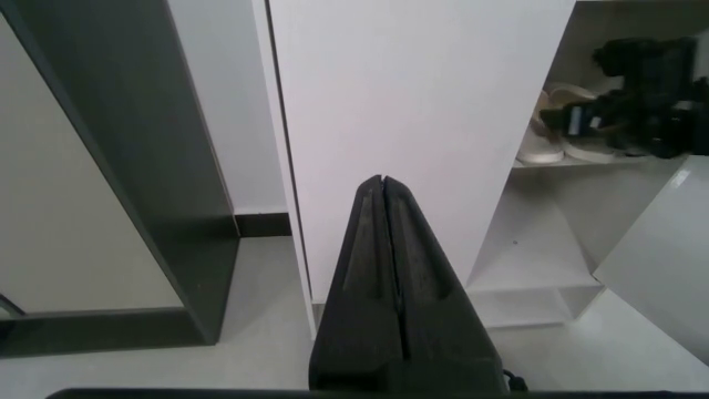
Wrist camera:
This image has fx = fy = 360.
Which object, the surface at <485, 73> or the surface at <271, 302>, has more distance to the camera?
the surface at <271, 302>
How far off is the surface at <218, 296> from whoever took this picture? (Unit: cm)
~70.3 cm
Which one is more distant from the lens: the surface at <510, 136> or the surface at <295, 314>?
the surface at <295, 314>
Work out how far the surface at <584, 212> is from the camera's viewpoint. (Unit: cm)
~65.5 cm
